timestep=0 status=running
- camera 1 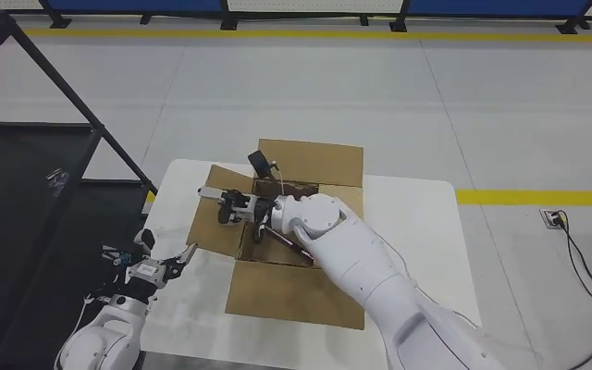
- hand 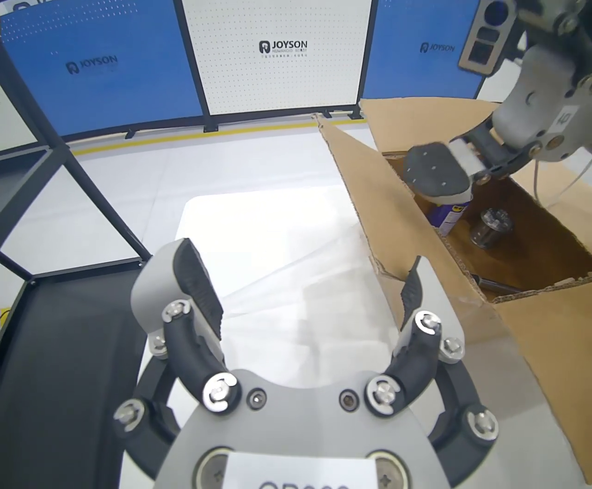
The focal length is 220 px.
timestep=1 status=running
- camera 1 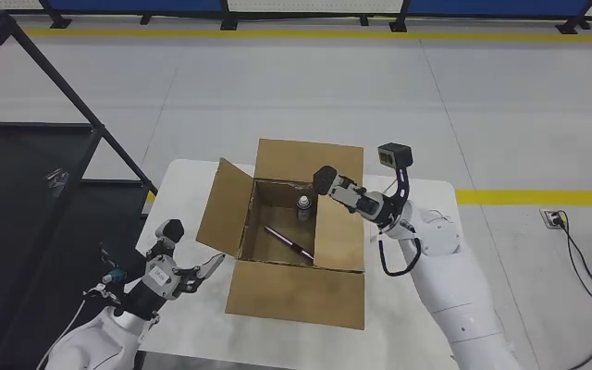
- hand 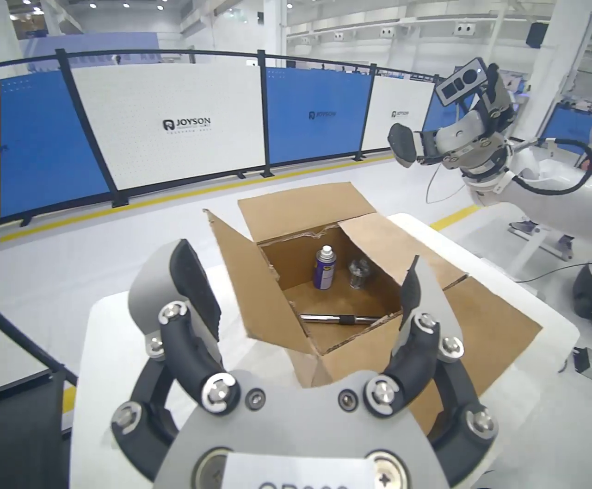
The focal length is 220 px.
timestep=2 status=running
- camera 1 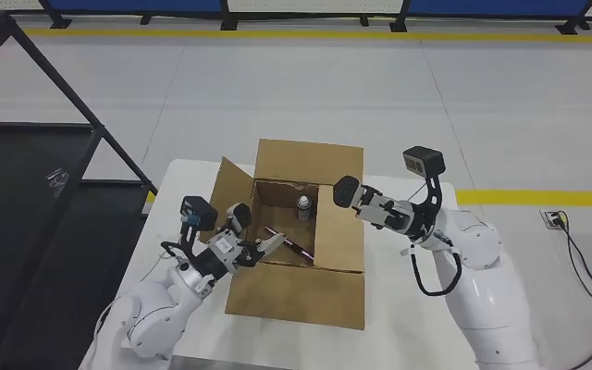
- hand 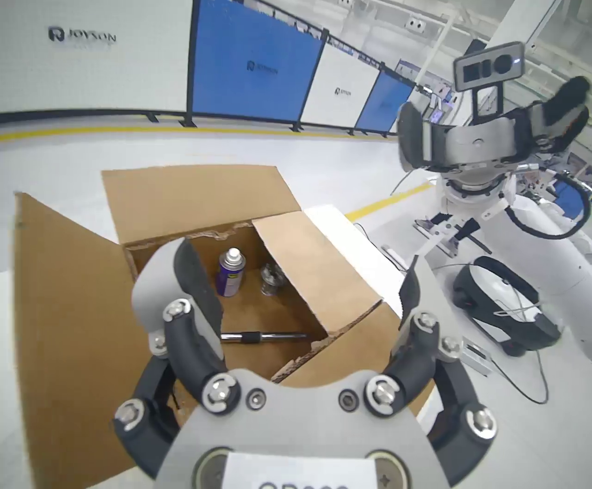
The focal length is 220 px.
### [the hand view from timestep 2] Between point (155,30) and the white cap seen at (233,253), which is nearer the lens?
white cap seen at (233,253)

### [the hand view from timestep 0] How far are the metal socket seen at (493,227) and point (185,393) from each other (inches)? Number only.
20.5

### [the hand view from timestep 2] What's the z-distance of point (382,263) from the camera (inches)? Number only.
27.5

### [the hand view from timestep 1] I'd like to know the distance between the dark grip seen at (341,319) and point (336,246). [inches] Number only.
6.4

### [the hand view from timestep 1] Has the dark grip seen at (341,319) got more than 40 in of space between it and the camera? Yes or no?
no

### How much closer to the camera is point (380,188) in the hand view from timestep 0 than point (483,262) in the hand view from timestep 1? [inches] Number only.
16.2

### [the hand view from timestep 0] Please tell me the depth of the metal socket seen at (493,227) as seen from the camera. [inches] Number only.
14.2

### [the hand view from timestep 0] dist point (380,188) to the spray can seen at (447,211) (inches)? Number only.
8.2

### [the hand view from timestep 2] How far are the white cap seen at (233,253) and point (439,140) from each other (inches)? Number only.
12.6

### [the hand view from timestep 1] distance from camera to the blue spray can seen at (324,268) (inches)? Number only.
18.9

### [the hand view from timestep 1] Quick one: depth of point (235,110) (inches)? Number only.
81.0

